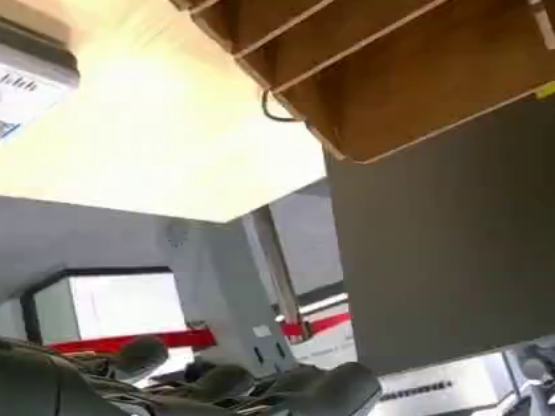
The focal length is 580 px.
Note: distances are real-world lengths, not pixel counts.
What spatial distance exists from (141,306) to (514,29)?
4026 mm

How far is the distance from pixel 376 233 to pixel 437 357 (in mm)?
88

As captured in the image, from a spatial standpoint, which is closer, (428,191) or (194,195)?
(428,191)

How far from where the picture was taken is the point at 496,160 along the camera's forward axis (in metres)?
0.35

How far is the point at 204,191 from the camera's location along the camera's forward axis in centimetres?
67.2

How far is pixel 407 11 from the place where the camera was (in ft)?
0.73

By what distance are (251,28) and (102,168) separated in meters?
0.35

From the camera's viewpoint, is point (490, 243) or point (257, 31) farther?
point (490, 243)

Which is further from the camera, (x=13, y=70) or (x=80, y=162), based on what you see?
(x=80, y=162)

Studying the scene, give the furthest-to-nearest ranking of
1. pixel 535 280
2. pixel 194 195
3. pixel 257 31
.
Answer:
1. pixel 194 195
2. pixel 535 280
3. pixel 257 31

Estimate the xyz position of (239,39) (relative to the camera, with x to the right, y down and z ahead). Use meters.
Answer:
(-0.016, -0.067, 0.229)

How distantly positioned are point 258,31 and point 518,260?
195mm

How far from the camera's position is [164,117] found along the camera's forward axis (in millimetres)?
473

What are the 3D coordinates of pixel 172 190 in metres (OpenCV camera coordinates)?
(-0.118, -0.020, 0.637)

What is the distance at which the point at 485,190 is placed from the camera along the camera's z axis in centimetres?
34.6

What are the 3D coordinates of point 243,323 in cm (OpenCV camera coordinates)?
(-9.7, 31.9, 156.3)

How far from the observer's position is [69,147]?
1.555 feet

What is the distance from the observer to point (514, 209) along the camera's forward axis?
13.09 inches

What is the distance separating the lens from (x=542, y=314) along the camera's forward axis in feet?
1.00

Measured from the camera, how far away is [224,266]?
5.275 feet

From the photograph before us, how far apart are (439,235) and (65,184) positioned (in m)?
0.36

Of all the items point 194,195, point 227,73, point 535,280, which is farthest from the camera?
point 194,195

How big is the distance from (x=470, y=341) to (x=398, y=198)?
0.10 meters
